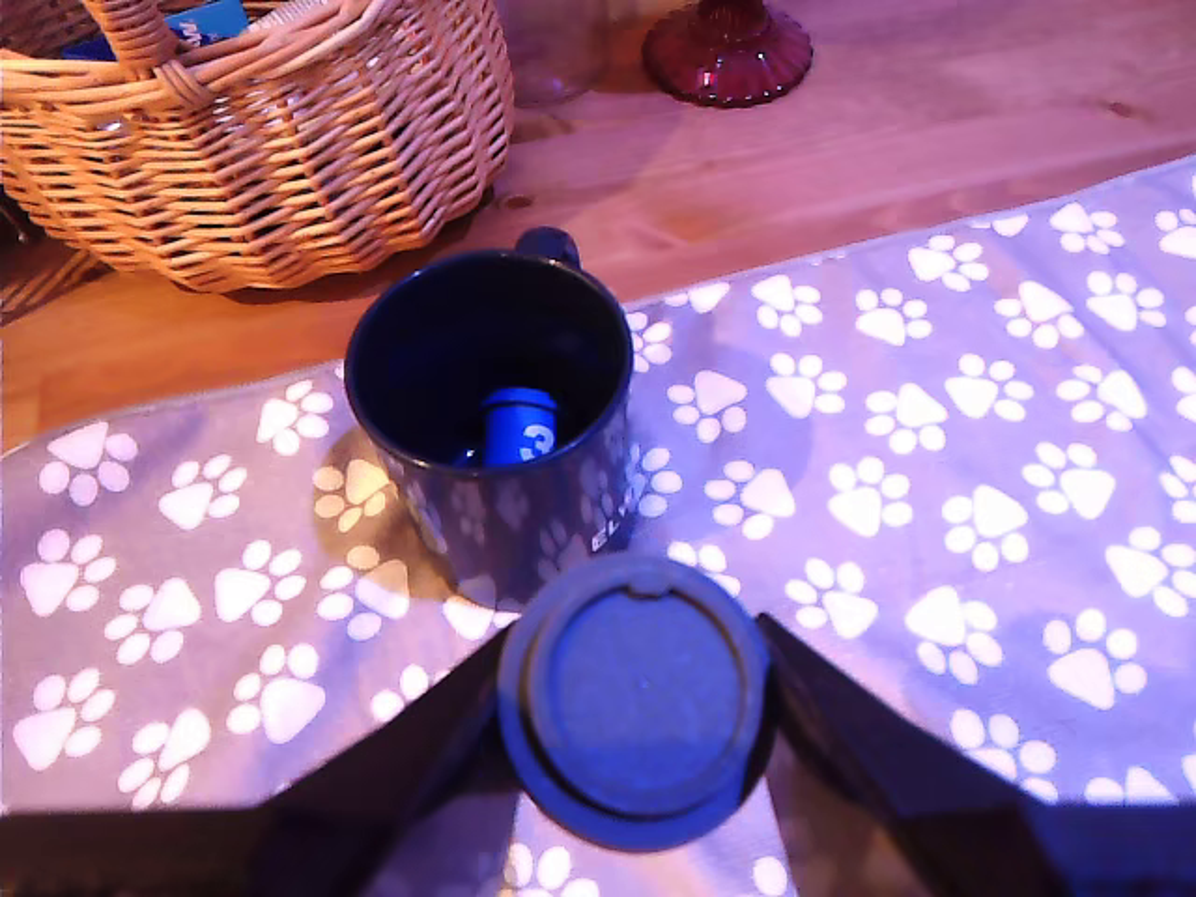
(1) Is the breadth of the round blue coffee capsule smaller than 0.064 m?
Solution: Yep
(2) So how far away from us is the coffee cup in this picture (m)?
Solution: 0.237 m
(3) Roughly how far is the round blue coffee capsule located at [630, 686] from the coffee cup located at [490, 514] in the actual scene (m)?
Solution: 0.139 m
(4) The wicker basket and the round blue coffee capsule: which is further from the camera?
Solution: The wicker basket
